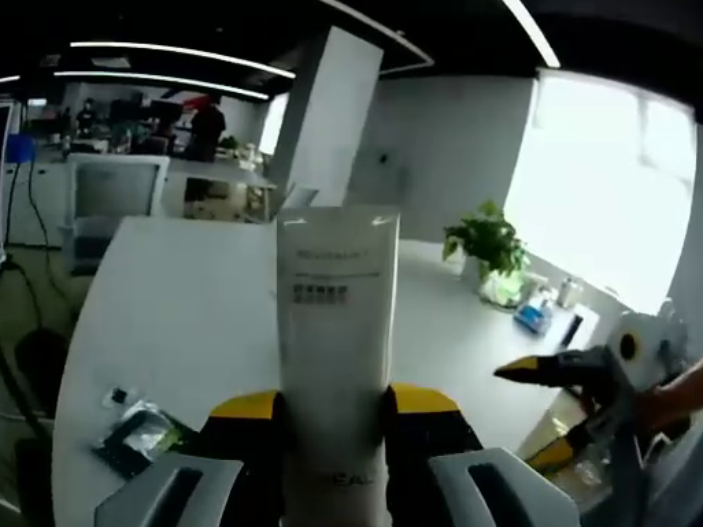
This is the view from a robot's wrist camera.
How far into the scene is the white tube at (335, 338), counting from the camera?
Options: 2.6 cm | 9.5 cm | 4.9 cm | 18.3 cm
9.5 cm
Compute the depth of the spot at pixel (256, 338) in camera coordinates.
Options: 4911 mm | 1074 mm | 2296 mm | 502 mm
502 mm
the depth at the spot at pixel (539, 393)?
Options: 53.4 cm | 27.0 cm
53.4 cm
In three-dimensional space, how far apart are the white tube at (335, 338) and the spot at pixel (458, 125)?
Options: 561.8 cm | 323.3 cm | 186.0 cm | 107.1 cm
323.3 cm
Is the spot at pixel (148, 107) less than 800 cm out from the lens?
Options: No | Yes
Yes
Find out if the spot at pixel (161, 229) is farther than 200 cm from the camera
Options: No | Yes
No
